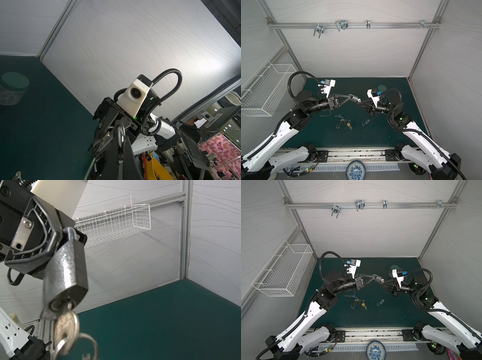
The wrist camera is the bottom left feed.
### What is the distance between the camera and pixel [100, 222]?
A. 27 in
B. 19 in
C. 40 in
A

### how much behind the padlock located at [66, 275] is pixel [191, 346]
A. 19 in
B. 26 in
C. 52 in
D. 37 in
A

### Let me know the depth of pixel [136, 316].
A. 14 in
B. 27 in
B

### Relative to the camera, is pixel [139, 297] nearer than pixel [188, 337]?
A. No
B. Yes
A

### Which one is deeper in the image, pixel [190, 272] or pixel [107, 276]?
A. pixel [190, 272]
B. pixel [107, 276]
A

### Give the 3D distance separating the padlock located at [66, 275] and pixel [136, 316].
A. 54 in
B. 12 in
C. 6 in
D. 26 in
D

